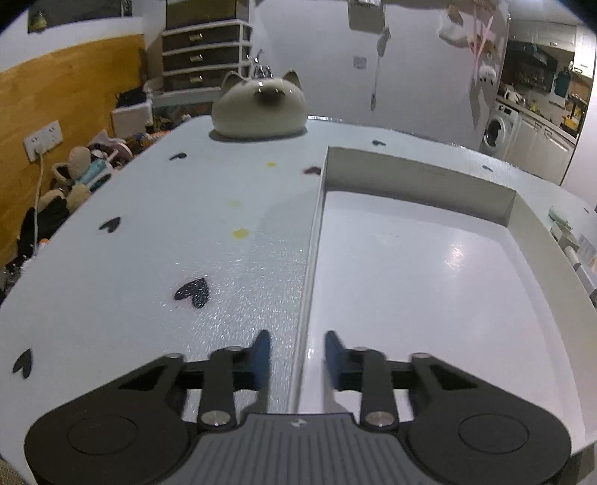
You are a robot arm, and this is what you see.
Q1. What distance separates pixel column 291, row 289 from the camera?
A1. About 8.3 in

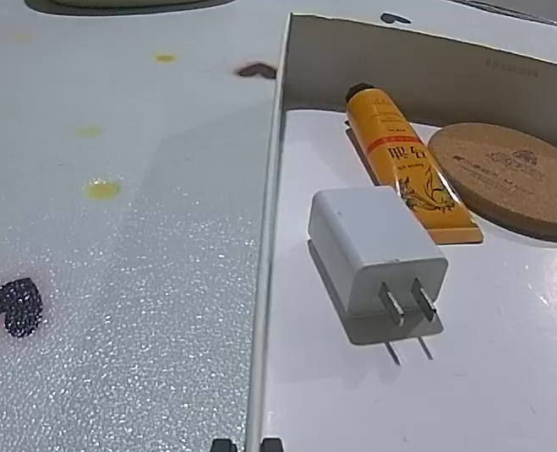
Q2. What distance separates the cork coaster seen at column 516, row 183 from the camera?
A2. About 11.5 in

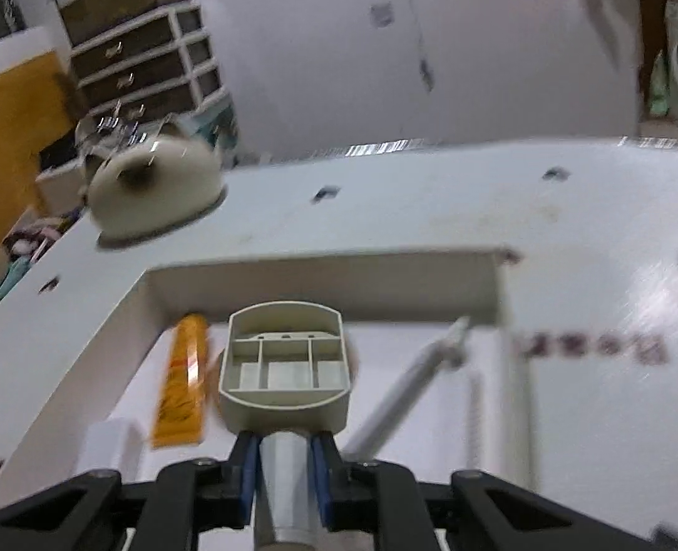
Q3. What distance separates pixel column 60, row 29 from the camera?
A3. About 45.0 in

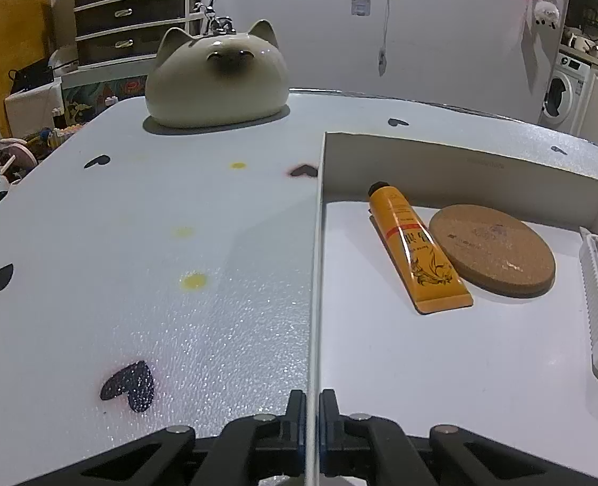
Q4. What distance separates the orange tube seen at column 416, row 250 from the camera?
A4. About 9.1 in

